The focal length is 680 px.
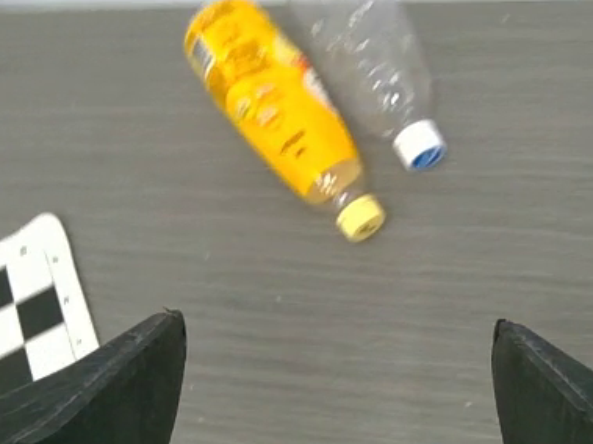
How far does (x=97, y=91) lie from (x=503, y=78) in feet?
1.149

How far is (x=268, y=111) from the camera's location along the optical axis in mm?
492

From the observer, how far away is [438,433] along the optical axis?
42.5 centimetres

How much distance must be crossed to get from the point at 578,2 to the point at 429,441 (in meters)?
0.353

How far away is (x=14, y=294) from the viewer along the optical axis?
559 mm

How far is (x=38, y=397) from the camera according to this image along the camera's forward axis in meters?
0.098

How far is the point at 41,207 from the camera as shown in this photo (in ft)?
1.926

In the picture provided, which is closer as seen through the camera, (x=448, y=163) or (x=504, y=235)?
(x=504, y=235)

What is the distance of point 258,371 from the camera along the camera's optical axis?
0.477m

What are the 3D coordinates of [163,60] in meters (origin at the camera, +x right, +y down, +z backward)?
(-0.115, -0.142, -0.614)

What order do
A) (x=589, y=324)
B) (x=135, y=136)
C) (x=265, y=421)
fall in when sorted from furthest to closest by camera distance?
(x=135, y=136)
(x=265, y=421)
(x=589, y=324)

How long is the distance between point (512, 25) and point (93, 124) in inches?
14.22

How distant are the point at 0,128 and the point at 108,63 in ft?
0.376

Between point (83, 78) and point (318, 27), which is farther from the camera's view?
point (83, 78)

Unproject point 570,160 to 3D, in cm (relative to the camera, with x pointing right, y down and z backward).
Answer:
(19.6, -4.4, -47.1)

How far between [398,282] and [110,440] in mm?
380

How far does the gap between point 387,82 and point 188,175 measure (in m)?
0.180

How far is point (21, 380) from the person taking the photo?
0.526 m

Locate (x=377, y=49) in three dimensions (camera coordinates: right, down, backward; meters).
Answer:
(0.060, -0.125, -0.495)

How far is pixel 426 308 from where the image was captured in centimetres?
45.9

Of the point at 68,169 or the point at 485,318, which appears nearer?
the point at 485,318

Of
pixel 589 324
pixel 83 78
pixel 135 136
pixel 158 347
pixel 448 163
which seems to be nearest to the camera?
pixel 158 347

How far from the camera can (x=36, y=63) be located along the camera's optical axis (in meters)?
0.655
